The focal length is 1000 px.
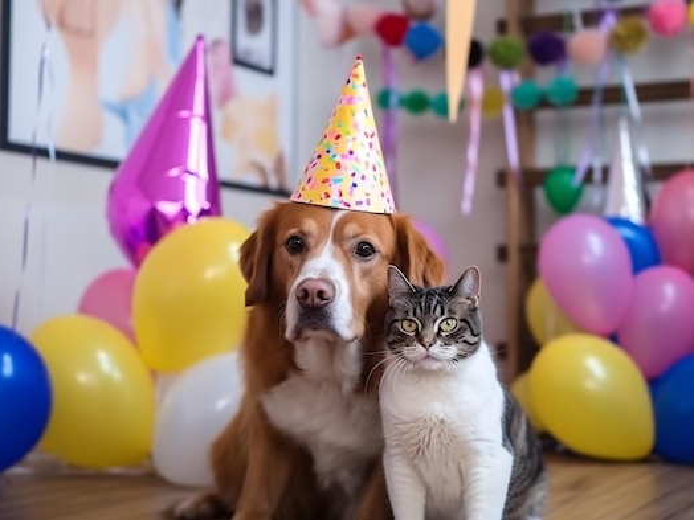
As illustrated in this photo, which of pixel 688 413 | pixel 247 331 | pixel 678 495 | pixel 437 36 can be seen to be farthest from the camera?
pixel 437 36

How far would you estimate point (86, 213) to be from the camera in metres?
3.20

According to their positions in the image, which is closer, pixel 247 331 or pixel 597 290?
pixel 247 331

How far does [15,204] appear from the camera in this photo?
295 centimetres

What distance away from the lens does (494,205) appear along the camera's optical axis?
415 cm

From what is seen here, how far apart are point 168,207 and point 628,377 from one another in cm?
144

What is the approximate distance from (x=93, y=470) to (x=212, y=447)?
699mm

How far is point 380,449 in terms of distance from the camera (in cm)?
183

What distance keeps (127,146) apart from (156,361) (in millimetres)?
928

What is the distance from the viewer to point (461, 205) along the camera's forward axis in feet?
13.9

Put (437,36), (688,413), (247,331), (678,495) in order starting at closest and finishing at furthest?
(247,331) < (678,495) < (688,413) < (437,36)

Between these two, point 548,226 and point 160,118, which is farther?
point 548,226

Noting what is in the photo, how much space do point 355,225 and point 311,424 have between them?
14.8 inches

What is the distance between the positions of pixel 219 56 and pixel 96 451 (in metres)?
1.72

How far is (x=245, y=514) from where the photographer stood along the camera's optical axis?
1.85m

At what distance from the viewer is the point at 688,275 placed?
3.22 metres

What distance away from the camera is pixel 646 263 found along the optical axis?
10.8 ft

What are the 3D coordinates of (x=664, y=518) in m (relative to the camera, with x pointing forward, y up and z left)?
(2.08, -0.54, -0.66)

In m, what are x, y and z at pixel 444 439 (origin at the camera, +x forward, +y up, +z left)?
(1.64, -0.30, -0.16)

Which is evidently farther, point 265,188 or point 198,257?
point 265,188

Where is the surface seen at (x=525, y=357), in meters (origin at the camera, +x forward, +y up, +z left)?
(3.89, -0.38, -0.69)

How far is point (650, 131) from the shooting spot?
12.6 feet

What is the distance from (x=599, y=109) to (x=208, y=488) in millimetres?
2305
